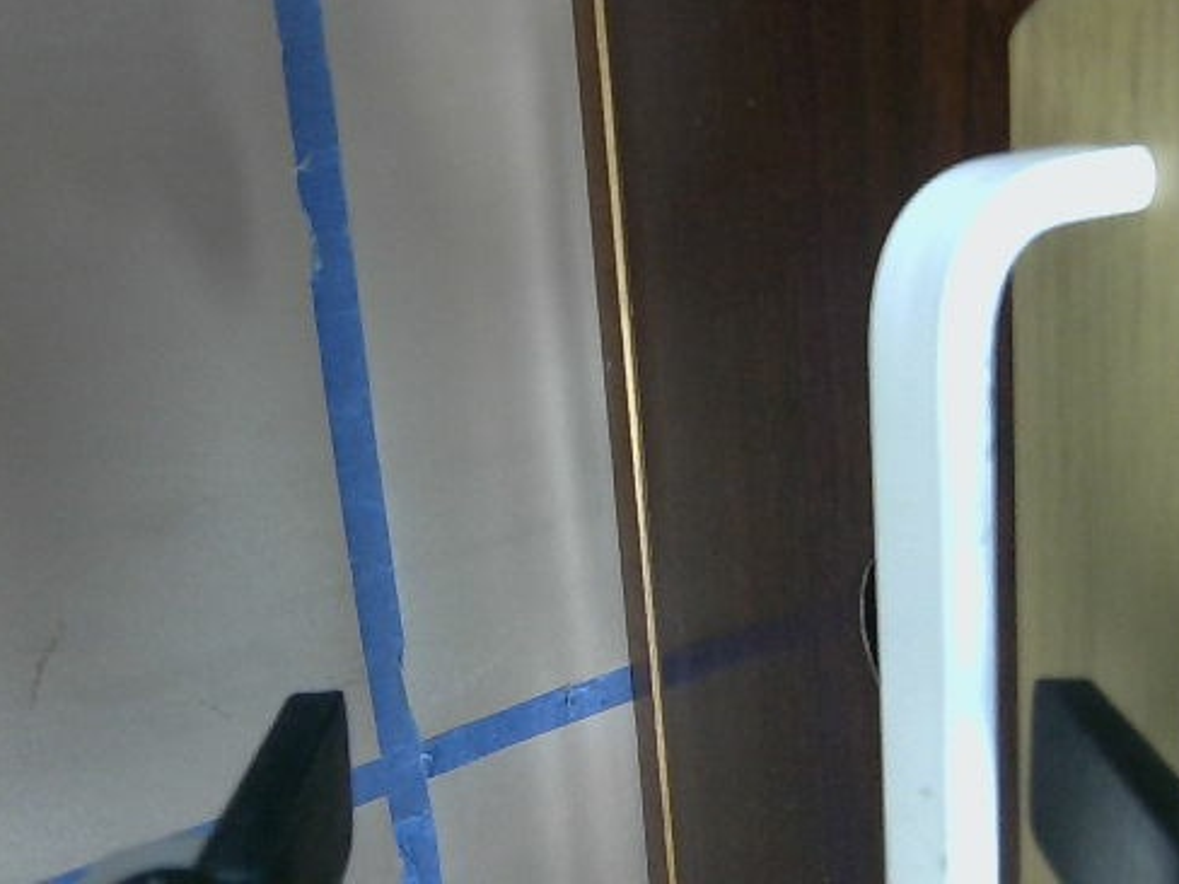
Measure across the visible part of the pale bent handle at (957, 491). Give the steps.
Physical size ≈ 8.3 cm
Edges: (884, 815), (1035, 151)
Apparent size = sqrt((1035 - 884)^2 + (815 - 151)^2) = 681 px
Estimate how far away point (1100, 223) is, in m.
0.135
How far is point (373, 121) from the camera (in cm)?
24.9
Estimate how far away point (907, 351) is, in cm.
12.4
